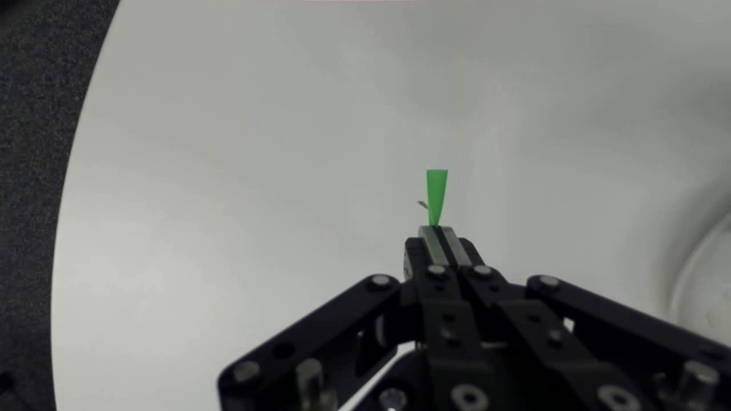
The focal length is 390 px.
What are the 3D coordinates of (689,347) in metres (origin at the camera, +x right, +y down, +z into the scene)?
(0.077, 0.033, 0.091)

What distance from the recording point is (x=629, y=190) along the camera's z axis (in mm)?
217

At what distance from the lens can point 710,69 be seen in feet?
0.66

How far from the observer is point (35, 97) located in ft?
3.52

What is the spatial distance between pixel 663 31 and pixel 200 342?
33.6cm

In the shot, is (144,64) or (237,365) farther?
(144,64)

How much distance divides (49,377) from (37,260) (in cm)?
40.8

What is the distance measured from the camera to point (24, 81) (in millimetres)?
1066

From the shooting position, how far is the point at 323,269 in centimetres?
25.3

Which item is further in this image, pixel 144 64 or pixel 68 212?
pixel 68 212

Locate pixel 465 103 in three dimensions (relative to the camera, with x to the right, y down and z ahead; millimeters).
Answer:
(60, -57, 219)

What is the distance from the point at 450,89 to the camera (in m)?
0.22

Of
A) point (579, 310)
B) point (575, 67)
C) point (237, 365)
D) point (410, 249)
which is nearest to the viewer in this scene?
point (237, 365)

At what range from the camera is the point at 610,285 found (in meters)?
0.23

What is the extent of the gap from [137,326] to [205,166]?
132 mm

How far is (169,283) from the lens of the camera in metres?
0.27

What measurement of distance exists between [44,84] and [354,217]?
48.21 inches
